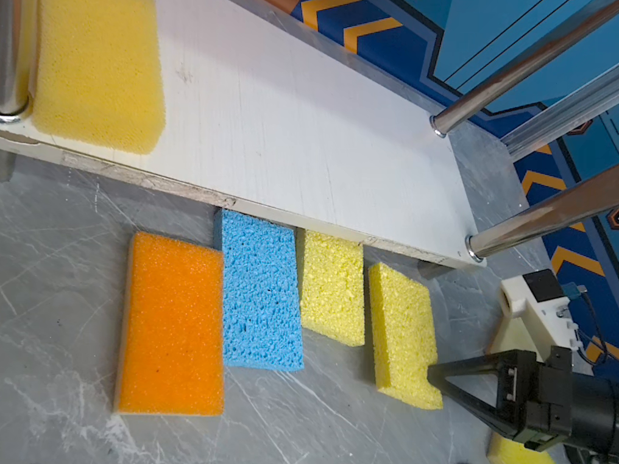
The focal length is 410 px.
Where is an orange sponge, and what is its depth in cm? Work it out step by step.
Pixel: (173, 318)
Endpoints: (124, 322), (222, 324)
Size in pixels = √((222 − 124)² + (324 − 322)²) = 98 px
Physical size ≈ 6.9 cm
Distance = focal length × physical size ÷ size in pixels = 410 × 6.9 ÷ 98 = 28.9 cm
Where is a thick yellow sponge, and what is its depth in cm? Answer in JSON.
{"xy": [400, 318], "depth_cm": 40.1}
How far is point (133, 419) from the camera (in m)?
0.264
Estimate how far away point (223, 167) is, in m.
0.293
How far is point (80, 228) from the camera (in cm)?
29.0
